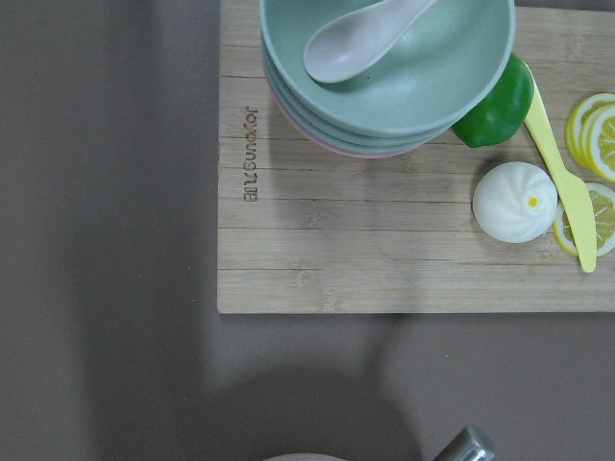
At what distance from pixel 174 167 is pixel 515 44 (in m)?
0.284

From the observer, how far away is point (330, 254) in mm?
337

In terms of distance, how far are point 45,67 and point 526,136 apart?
1.219 feet

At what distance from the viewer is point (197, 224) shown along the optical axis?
34.4cm

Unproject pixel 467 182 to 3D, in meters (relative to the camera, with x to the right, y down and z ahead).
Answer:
(0.123, -0.036, 0.343)

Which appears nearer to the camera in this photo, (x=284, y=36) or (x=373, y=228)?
(x=284, y=36)

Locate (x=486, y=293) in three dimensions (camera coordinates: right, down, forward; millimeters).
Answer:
(139, 50, 347)

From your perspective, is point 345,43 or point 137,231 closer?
point 345,43

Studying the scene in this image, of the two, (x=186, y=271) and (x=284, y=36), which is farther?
(x=186, y=271)

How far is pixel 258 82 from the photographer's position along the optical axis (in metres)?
0.330

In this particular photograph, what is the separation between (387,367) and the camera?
357 mm

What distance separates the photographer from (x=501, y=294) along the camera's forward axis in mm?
348

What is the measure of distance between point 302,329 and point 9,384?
0.744 feet

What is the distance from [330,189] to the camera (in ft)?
1.101

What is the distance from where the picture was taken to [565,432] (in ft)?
1.210

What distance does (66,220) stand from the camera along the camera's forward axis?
0.337m

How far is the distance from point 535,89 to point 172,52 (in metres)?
0.280

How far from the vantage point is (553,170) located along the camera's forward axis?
343 millimetres

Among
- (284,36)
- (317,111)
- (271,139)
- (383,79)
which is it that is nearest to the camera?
(317,111)

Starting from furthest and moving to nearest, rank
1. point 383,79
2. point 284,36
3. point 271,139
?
1. point 271,139
2. point 383,79
3. point 284,36

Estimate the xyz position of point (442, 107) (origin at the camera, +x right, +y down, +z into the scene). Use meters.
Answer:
(0.075, -0.068, 0.248)

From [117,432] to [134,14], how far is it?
0.321 meters

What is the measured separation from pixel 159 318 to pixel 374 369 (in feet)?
0.569
